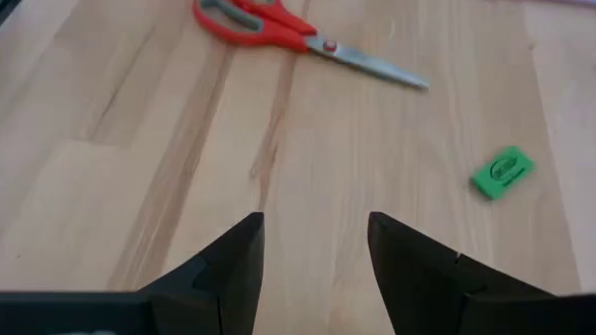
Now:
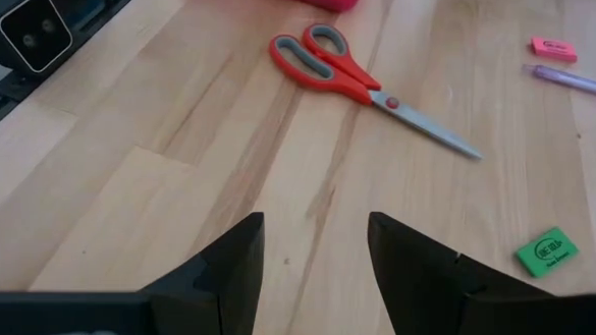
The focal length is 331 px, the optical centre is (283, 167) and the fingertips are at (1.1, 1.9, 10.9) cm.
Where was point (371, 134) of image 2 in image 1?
[311, 81]
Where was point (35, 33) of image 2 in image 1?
out of view
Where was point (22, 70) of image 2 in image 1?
out of view
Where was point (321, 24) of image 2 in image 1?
out of view
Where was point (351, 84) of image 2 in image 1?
[284, 32]
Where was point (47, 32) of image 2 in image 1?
out of view
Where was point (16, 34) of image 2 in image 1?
out of view
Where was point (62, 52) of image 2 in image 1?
out of view
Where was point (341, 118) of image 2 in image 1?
[278, 70]
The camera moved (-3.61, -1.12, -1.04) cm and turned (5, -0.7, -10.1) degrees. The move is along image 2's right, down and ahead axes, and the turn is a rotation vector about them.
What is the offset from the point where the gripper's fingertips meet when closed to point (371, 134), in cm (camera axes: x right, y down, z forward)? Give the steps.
Same point in image 1: (311, 81)
Lens distortion: small
Corrected for the turn = (311, 81) rotated by (-5, 0.7, 10.1) degrees = (326, 117)
Shift in x = 326 − 371 = -45 px
Pixels from centre = 326 − 283 = 43 px
Depth = (focal length × move right − pixels from centre × move ahead) / shift = (331 × (-3.61) − 43 × (-1.04)) / (-45) = (-1194.91 − (-44.72)) / (-45) = -1150.19 / (-45) = 25.6 cm
Right of the camera = (x − centre x) × depth / focal length = (371 − 283) × 25.6 / 331 = 6.8 cm
Down from the camera = (y − centre y) × depth / focal length = (134 − 167) × 25.6 / 331 = -2.6 cm
From the fingertips = (right, down, depth) − fingertips = (6.8, -2.6, 25.6) − (1.1, 1.9, 10.9) = (5.7, -4.5, 14.7) cm
Between the fingers? no
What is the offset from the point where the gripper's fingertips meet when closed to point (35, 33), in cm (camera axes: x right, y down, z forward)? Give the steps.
Same point in image 1: out of view, so can't triangulate
Depth ≈ 22.6 cm
Right of the camera ≈ -17.2 cm
Down from the camera ≈ -9.3 cm
From the fingertips = (right, down, depth) − fingertips = (-17.2, -9.3, 22.6) − (1.1, 1.9, 10.9) = (-18.3, -11.2, 11.7) cm
Between the fingers? no
